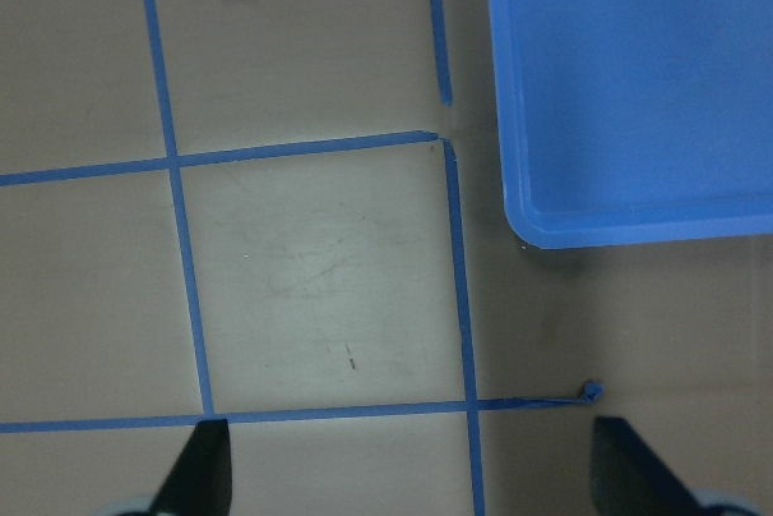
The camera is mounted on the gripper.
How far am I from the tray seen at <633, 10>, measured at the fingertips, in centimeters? 41.7 cm from the fingertips.
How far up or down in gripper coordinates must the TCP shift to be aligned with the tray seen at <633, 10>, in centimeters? The gripper should go 18.2 cm up.
